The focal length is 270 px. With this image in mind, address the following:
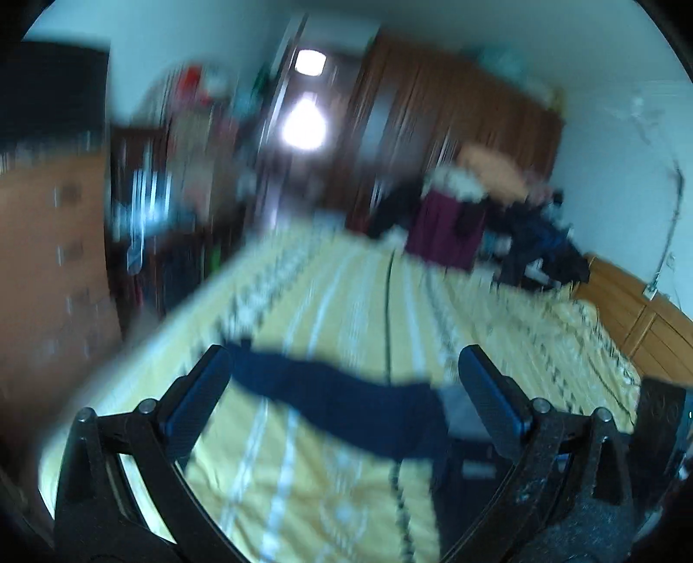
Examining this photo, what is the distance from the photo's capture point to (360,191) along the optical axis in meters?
2.282

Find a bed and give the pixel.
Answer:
(347, 282)

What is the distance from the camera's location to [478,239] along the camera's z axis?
1.446 m

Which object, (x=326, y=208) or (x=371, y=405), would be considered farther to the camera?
(x=326, y=208)

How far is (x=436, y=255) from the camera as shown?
1.527m

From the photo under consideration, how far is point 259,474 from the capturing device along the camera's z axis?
9.85 inches

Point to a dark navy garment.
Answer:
(342, 403)

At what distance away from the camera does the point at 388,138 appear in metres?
2.104

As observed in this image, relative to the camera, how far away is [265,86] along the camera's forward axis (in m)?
1.964

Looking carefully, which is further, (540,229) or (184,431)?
(540,229)

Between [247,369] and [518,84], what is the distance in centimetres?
308.8

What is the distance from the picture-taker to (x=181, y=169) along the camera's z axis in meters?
1.205

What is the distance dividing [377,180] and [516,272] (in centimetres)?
139.9

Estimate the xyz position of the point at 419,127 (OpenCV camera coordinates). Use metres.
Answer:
(0.673, -1.314, 2.024)

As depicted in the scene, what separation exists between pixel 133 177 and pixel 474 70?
285.3 cm

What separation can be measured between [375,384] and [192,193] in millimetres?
1375

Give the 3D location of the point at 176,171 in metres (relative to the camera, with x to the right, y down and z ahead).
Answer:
(-0.945, -0.589, 1.196)

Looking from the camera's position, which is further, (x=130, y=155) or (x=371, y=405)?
(x=130, y=155)

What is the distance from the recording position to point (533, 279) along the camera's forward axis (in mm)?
1329
